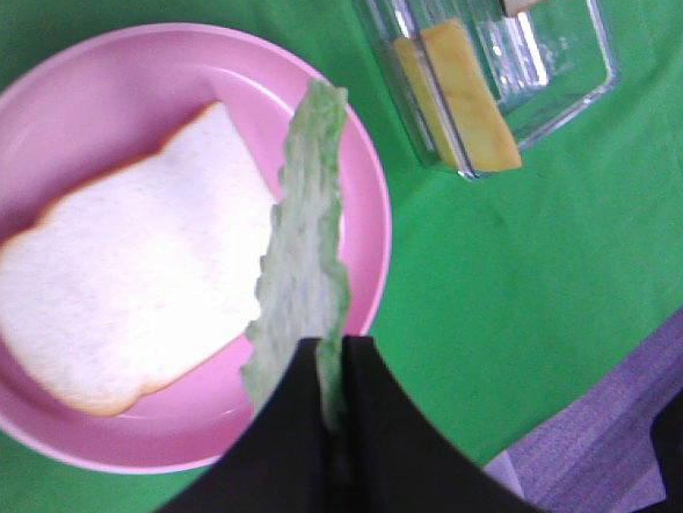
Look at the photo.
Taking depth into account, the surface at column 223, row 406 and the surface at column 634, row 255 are 34.3 cm apart.
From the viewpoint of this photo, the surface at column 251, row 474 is 7.2 cm away.
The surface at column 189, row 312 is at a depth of 27.1 cm.
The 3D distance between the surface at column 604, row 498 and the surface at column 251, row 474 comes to 187.4 cm.
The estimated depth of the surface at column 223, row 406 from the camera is 29.9 cm.
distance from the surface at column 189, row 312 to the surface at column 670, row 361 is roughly 180.3 cm
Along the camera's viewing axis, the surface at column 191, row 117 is 26.9 cm out.
